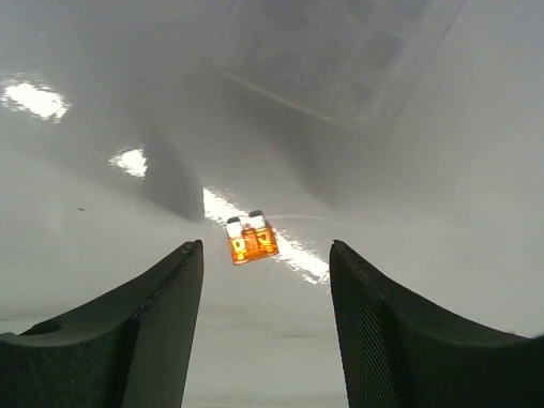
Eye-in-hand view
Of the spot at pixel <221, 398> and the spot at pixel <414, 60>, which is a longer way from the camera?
I'd go with the spot at pixel <221, 398>.
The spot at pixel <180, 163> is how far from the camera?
Close to 15.0 centimeters.
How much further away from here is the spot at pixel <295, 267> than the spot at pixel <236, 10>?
The spot at pixel <295, 267> is farther by 5.3 centimeters.
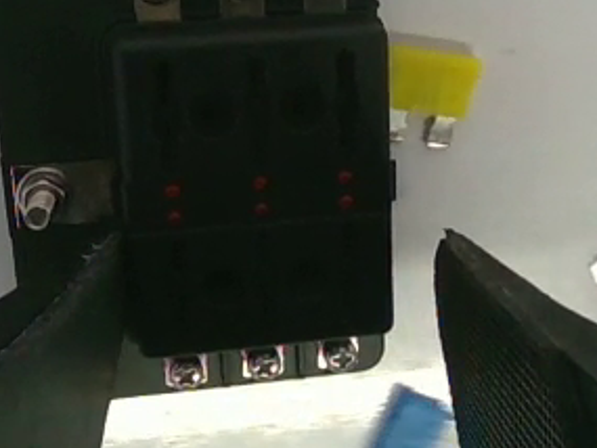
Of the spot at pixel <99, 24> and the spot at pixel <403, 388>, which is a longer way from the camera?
I'd go with the spot at pixel <403, 388>.
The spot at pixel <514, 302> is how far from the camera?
Close to 11.4 centimeters.
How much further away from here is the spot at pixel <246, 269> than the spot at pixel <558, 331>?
The spot at pixel <246, 269> is farther by 4.4 centimeters.
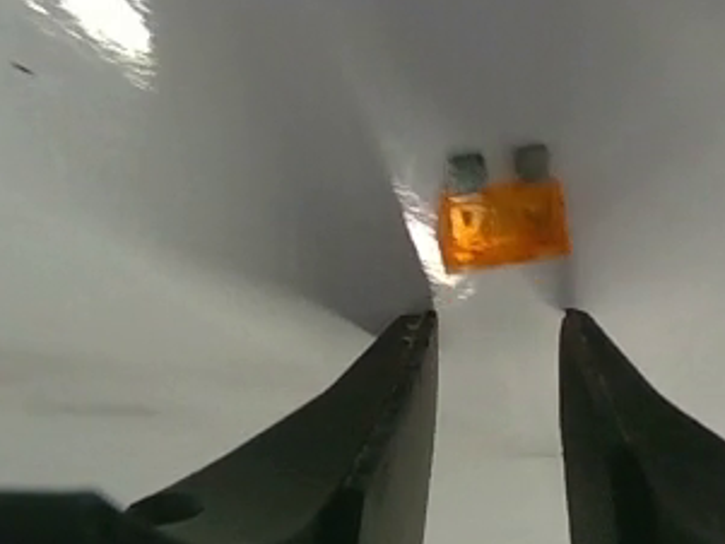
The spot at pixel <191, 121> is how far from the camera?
Close to 12.2 centimeters.
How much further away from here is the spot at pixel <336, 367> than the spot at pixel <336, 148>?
The spot at pixel <336, 367> is farther by 2.8 centimeters.
